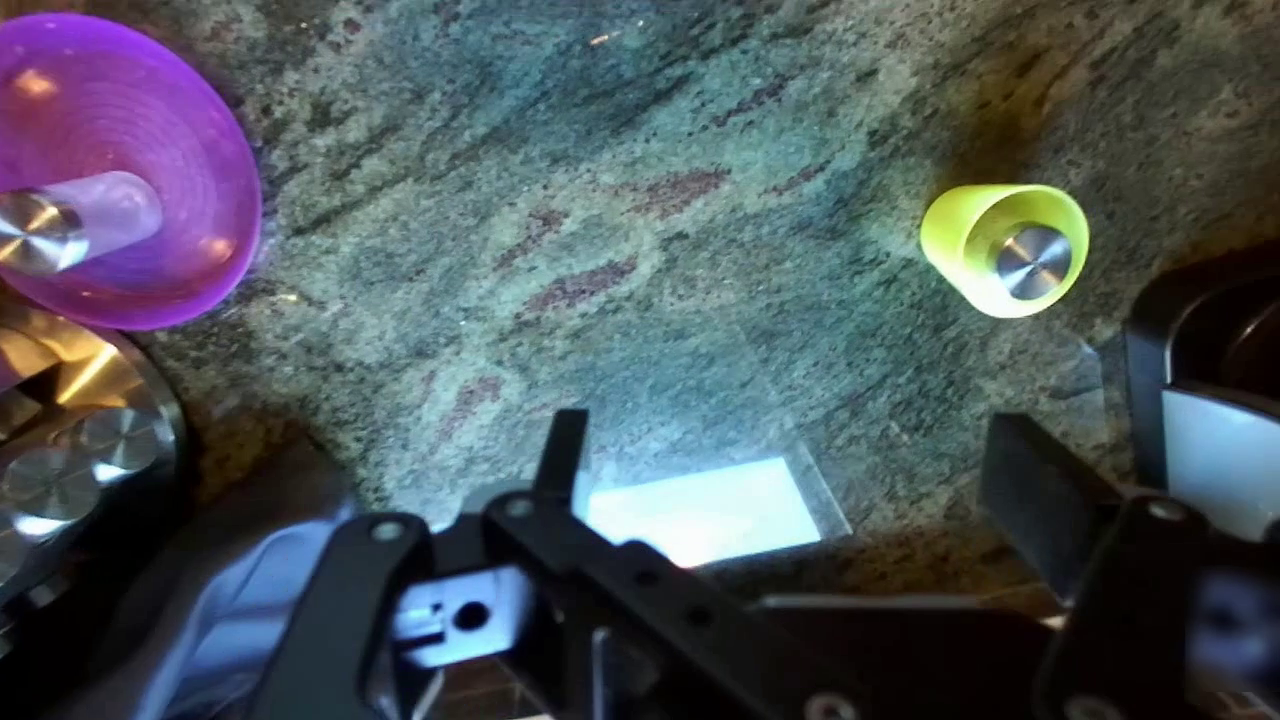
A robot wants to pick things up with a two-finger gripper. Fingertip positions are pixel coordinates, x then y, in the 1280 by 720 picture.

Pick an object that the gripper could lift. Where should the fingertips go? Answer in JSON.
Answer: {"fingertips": [[972, 315], [1047, 176]]}

